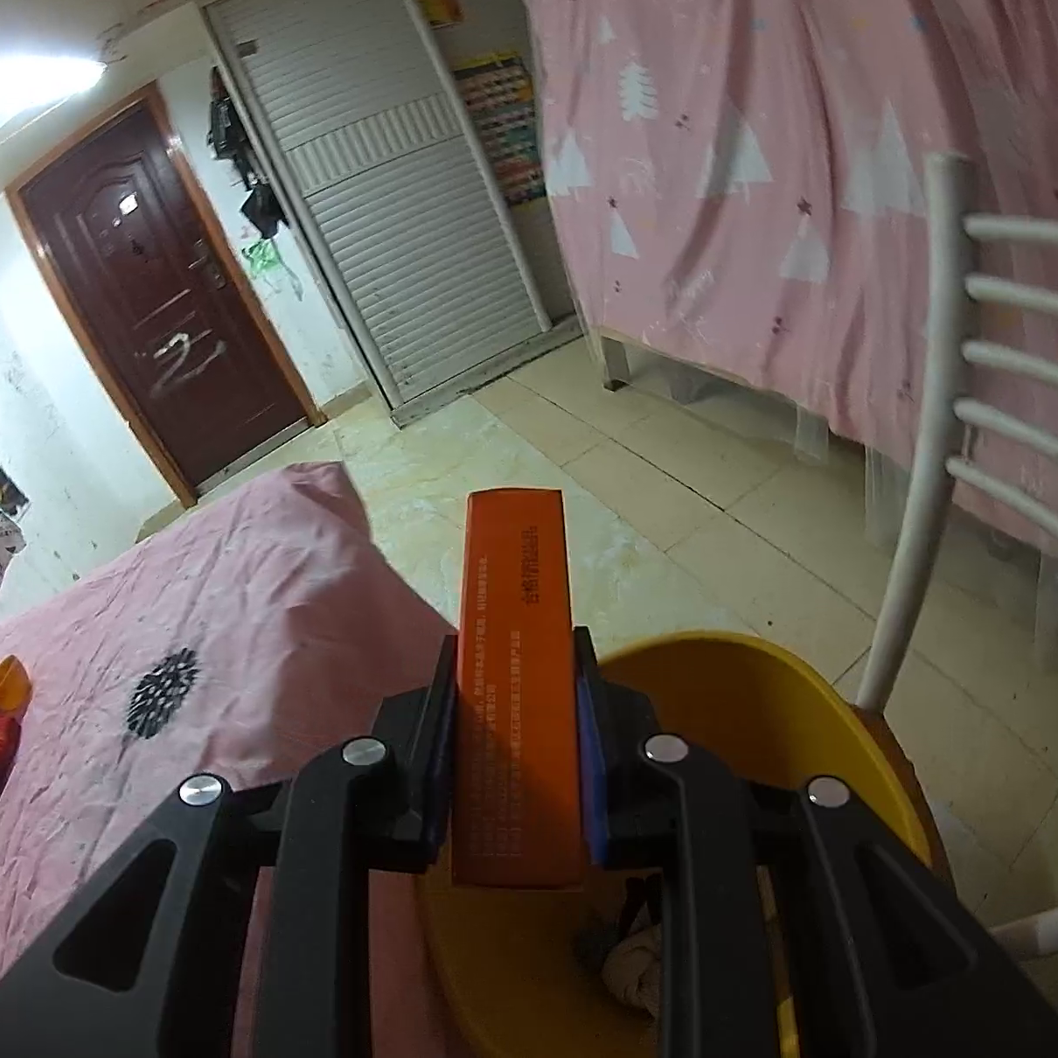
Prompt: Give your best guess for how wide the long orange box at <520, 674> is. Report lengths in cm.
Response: 2.2 cm.

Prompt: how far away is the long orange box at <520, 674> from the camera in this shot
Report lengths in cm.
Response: 10.1 cm.

